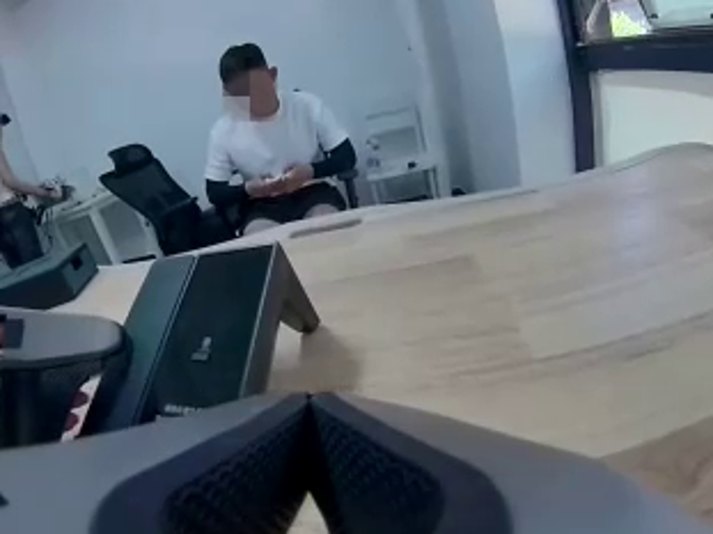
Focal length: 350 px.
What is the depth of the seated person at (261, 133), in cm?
139.0
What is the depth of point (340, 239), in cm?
45.9
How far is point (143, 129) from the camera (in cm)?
241.1
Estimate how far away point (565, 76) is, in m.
1.05
